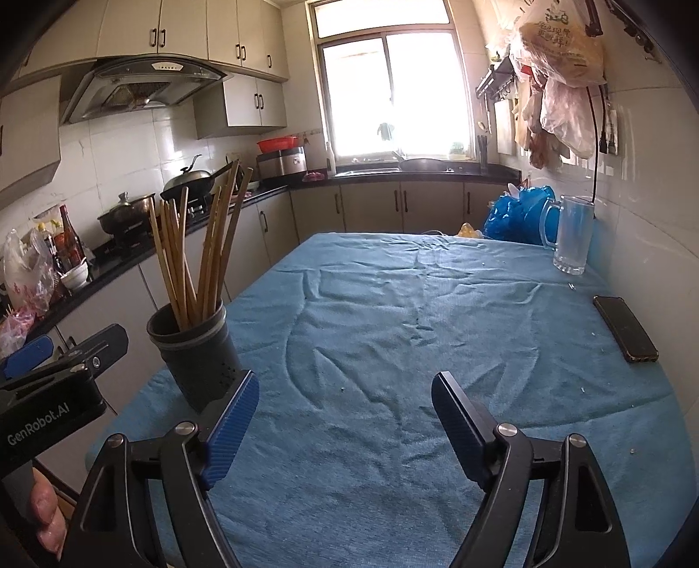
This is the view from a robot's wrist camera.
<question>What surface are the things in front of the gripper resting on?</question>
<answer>They are on a table covered with a wrinkled blue cloth.</answer>
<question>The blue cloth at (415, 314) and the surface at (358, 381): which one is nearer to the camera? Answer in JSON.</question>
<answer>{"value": "surface at (358, 381)"}</answer>
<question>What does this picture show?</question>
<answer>A kitchen with a cloth-covered table holding a dark cup of chopsticks, a clear glass mug and a phone, with black gripper jaws in the foreground.</answer>
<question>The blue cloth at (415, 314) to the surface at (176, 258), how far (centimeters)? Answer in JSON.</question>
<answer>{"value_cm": 29.9}</answer>
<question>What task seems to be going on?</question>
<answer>A gripper seems to be about to handle something on the table, perhaps the chopsticks or their holder.</answer>
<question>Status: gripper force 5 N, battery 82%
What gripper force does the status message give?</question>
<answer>5 N</answer>
